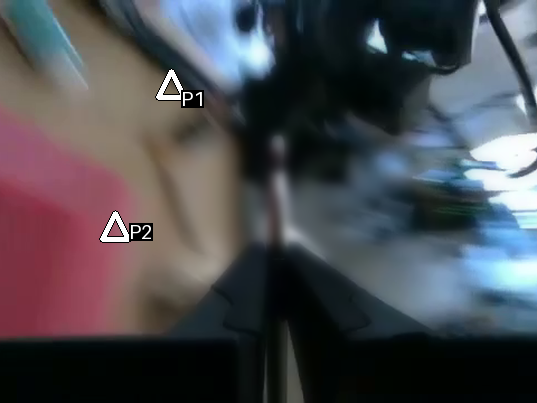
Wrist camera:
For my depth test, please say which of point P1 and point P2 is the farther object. Point P1
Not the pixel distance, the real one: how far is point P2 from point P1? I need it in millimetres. 333 millimeters
